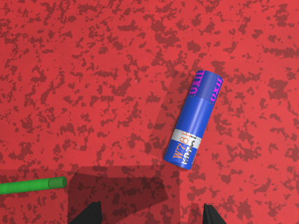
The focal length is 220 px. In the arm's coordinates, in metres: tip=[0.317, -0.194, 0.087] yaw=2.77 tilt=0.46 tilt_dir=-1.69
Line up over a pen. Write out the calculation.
Pen: pixel (28, 185)
Going straight down, the gripper lands at: (160, 201)
Offset right in the picture ≈ -0.104 m
Offset up in the picture ≈ 0.009 m
Picture right, in the arm's axes = (cos(yaw), sin(yaw)) = (cos(2.77), sin(2.77)) = (-0.932, 0.363)
Picture up, in the arm's axes = (-sin(yaw), cos(yaw)) = (-0.363, -0.932)
Move = offset right × picture right + offset up × picture up = -0.104 × (-0.932, 0.363) + 0.009 × (-0.363, -0.932) = (0.094, -0.046) m
Goal = tip + move = (0.317, -0.194) + (0.094, -0.046) = (0.411, -0.240) m
Distance to move = √(0.094² + (-0.046)²) = 0.105 m
Lined up before moving (within 0.02 m)? 0.105 ≥ 0.02, so no
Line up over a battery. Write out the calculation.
Battery: pixel (193, 119)
Going straight down, the gripper lands at: (160, 201)
Offset right in the picture ≈ 0.025 m
Offset up in the picture ≈ 0.059 m
Picture right, in the arm's axes = (cos(yaw), sin(yaw)) = (cos(2.77), sin(2.77)) = (-0.932, 0.363)
Picture up, in the arm's axes = (-sin(yaw), cos(yaw)) = (-0.363, -0.932)
Move = offset right × picture right + offset up × picture up = 0.025 × (-0.932, 0.363) + 0.059 × (-0.363, -0.932) = (-0.045, -0.046) m
Goal = tip + move = (0.317, -0.194) + (-0.045, -0.046) = (0.272, -0.240) m
Distance to move = √((-0.045)² + (-0.046)²) = 0.064 m
Lined up before moving (within 0.02 m)? 0.064 ≥ 0.02, so no
